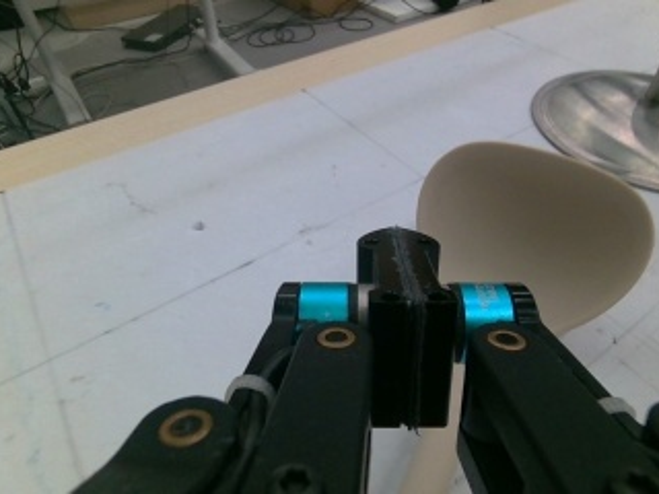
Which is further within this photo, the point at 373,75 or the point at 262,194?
the point at 373,75

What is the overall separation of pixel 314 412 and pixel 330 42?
2.117 metres

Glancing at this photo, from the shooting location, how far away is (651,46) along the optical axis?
371 mm

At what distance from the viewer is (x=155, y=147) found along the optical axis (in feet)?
0.932

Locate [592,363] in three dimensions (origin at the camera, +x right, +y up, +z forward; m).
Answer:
(0.103, -0.046, 0.170)

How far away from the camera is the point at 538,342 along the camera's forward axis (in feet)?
0.216

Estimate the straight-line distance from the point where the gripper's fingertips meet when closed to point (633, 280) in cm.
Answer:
10.4

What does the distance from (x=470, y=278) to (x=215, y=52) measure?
6.034 feet

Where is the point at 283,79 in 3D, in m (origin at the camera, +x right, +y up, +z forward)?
(-0.036, 0.132, 0.353)

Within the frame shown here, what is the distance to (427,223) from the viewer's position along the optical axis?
0.181m

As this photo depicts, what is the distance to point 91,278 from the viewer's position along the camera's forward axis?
210mm

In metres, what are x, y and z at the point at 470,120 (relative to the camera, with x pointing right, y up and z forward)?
(0.095, 0.085, 0.295)

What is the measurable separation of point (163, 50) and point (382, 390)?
219.3 centimetres

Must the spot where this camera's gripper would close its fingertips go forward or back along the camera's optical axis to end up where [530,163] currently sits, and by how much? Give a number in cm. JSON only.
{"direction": "forward", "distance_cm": 6.1}

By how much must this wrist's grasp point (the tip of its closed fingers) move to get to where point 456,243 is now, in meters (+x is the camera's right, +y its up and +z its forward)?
(0.037, 0.009, 0.068)

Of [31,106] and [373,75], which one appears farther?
[31,106]

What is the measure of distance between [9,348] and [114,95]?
175.5 cm

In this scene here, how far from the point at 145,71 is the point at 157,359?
1932mm

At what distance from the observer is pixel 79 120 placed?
143.3 centimetres

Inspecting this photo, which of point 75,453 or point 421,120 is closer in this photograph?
point 75,453

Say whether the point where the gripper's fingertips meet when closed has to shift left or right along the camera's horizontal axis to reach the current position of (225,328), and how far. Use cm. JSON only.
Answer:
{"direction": "left", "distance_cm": 5.8}

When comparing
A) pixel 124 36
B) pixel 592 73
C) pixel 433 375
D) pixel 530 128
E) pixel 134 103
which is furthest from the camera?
pixel 124 36

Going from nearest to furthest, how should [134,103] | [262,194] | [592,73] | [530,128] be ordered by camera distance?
[262,194] < [530,128] < [592,73] < [134,103]

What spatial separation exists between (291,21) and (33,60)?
1.092m

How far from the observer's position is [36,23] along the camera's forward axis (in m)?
1.538

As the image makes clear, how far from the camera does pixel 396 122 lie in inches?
11.68

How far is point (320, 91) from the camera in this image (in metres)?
0.330
